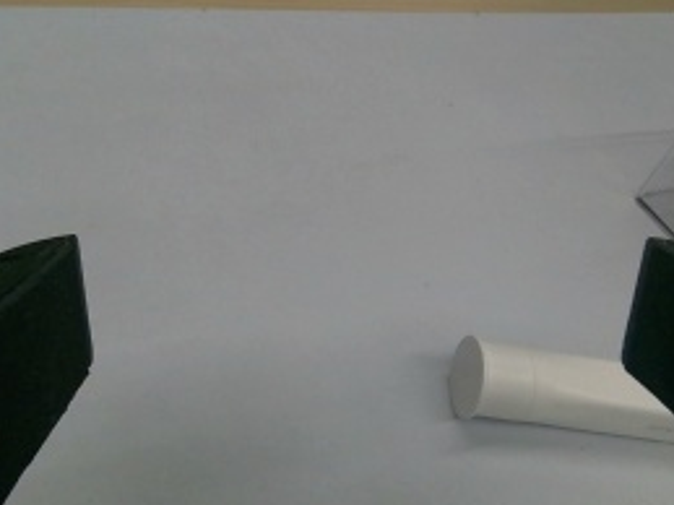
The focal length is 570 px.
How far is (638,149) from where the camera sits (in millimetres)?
337

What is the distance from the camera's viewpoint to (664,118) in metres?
0.368

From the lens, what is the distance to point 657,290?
89mm

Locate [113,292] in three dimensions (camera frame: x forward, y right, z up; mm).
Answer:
(203, -82, -15)

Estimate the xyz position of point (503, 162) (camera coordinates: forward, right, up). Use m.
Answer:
(0.303, 0.088, 0.048)

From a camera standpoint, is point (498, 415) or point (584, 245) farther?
point (584, 245)

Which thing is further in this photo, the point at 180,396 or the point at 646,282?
the point at 180,396

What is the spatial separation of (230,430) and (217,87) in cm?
19.2

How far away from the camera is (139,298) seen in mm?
203

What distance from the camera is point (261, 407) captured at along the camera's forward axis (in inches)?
7.27

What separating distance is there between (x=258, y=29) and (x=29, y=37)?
0.428ft

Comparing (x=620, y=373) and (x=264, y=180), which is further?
(x=264, y=180)

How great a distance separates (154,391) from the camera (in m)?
0.181

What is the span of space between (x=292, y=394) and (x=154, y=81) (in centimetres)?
19.0

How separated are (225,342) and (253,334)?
0.035ft

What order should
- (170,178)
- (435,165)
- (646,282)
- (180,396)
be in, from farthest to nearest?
(435,165)
(170,178)
(180,396)
(646,282)

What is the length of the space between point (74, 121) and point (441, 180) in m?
0.179

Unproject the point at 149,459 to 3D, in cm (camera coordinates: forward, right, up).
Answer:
(16.6, -5.6, -6.2)

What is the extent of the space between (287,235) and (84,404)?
0.103 m

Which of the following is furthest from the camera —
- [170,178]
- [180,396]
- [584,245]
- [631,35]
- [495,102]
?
[631,35]

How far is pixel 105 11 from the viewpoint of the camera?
33.1cm

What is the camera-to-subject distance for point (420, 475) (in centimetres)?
18.0

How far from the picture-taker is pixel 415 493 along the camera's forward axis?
17.6 centimetres
